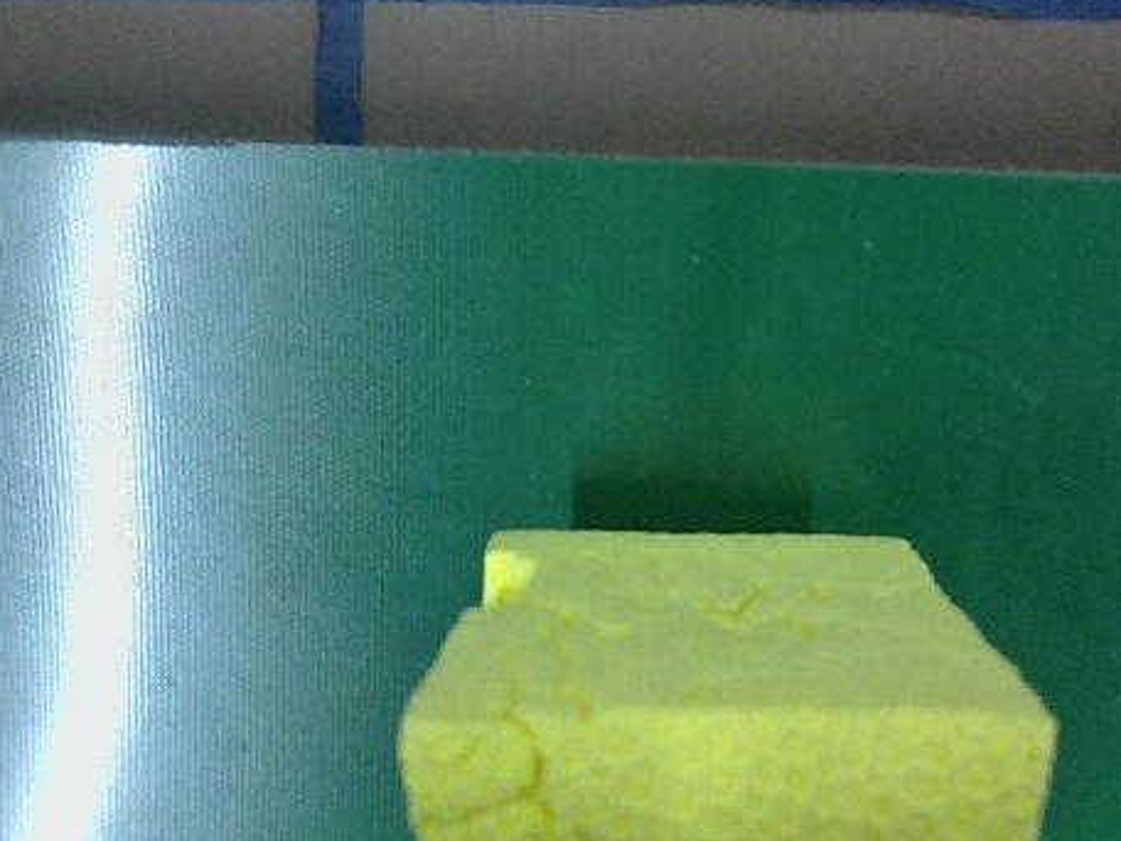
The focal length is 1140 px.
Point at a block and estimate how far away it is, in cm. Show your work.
Position in the image: (728, 797)
Endpoints: (404, 788), (1048, 788)
Span in pixels = 1048 - 404 = 644 px
True span ≈ 6.2 cm
Depth = focal length · true span / span in pixels = 1140 · 6.2 / 644 = 11.0 cm
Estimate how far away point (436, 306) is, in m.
0.176
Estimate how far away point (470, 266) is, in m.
0.174
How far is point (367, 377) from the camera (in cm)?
17.9
